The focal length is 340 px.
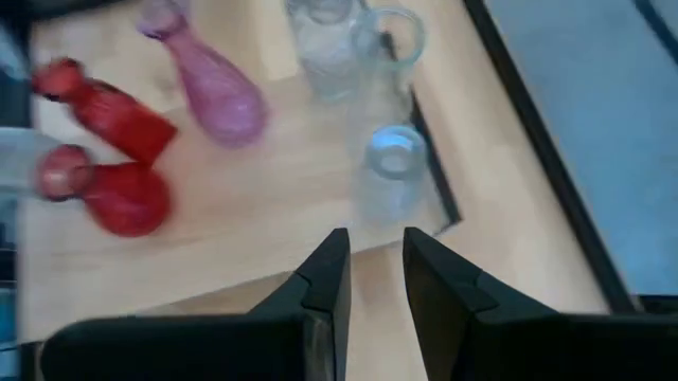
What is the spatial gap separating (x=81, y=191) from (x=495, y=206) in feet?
1.521

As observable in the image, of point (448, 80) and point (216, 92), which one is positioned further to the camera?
point (448, 80)

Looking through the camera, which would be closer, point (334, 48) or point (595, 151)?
point (334, 48)

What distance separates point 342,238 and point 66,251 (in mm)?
357

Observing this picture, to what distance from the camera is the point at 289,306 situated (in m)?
0.061

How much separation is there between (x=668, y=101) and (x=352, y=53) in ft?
5.845

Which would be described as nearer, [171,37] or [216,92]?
[171,37]

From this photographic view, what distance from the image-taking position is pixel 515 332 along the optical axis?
48mm

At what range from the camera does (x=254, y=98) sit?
32.8cm

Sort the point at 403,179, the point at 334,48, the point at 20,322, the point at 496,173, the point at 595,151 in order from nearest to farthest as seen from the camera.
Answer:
the point at 403,179 → the point at 334,48 → the point at 20,322 → the point at 496,173 → the point at 595,151

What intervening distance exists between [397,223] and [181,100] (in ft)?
1.353

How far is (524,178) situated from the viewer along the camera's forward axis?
1.581ft

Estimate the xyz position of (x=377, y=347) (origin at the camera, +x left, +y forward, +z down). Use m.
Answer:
(-0.050, 0.426, 0.194)

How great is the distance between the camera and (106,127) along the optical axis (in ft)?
0.950

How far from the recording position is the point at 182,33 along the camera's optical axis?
22.8 centimetres

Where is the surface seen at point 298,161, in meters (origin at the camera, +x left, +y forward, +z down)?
(0.039, 0.345, -0.030)

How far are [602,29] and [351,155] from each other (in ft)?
5.930

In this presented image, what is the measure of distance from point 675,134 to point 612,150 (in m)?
0.258

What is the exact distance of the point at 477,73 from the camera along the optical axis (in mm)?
531

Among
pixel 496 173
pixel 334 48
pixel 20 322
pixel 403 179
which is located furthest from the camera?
pixel 496 173

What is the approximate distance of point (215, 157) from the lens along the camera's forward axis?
1.143 feet

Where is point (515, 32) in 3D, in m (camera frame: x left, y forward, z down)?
(-0.812, 1.554, -0.728)

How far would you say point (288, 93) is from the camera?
367mm
